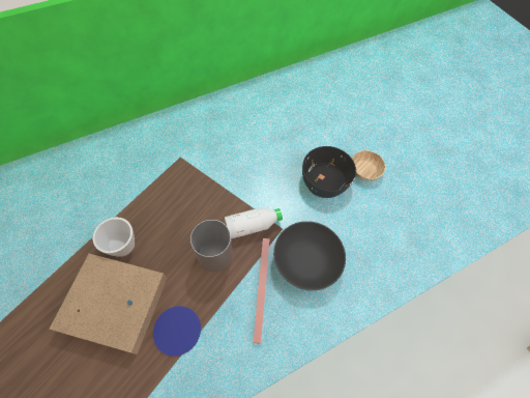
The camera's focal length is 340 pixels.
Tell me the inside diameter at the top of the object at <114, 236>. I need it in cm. 7.6 cm
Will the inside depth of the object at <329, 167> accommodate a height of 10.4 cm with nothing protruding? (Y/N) N
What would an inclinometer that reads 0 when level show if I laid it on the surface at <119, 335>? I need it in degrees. 0 degrees
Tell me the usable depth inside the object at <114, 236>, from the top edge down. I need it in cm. 5.4 cm
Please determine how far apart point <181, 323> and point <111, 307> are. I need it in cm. 14.6 cm
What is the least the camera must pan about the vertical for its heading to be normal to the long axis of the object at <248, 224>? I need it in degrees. 17 degrees
